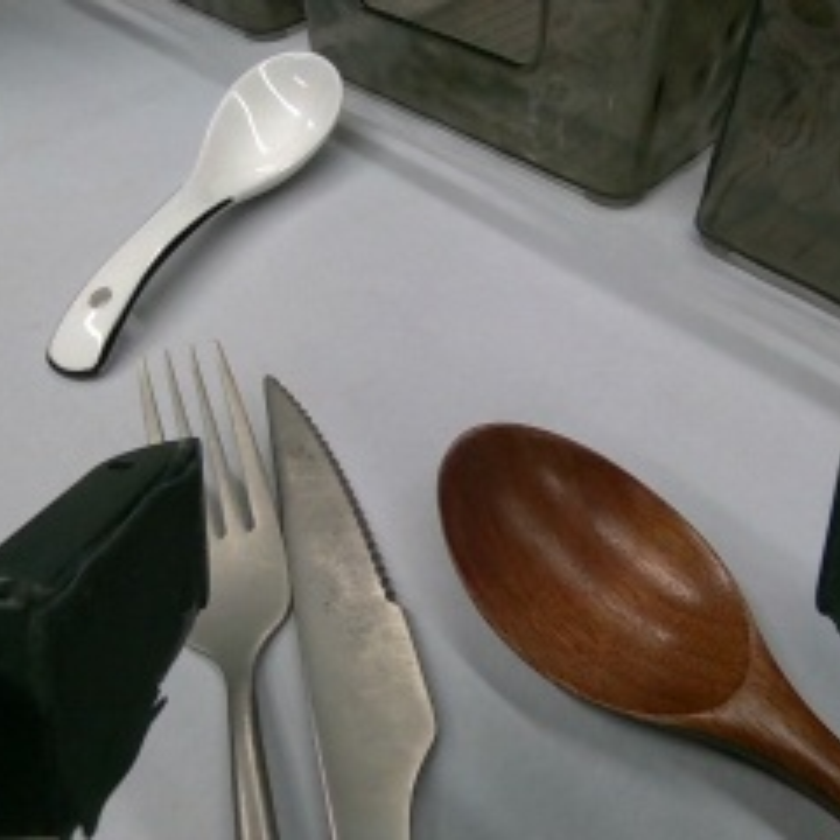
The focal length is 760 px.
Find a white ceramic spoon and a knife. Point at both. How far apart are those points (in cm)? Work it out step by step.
White ceramic spoon: pixel (274, 113), depth ≈ 24.0 cm
Knife: pixel (362, 670), depth ≈ 13.7 cm
Gap across the image ≈ 14.7 cm
Depth gap = 24.0 - 13.7 = 10.3 cm
Distance = √(gap across the image² + depth gap²) = √(14.7² + 10.3²) = 17.9 cm
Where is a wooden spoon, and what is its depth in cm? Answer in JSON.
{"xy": [600, 586], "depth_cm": 13.5}
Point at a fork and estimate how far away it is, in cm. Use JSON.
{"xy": [243, 614], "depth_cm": 14.4}
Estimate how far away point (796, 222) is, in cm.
18.6
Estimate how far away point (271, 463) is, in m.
0.170
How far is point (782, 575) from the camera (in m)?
0.147
